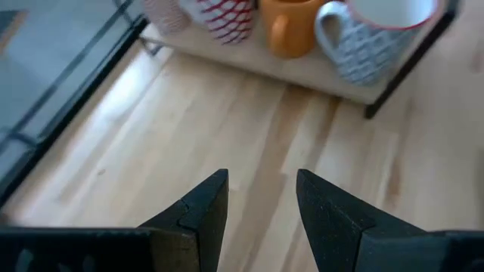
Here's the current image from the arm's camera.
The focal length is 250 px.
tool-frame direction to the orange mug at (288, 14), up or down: up
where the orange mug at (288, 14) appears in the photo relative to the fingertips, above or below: above
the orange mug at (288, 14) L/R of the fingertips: right
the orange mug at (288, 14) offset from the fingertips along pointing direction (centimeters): 22.1
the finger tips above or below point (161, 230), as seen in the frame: above
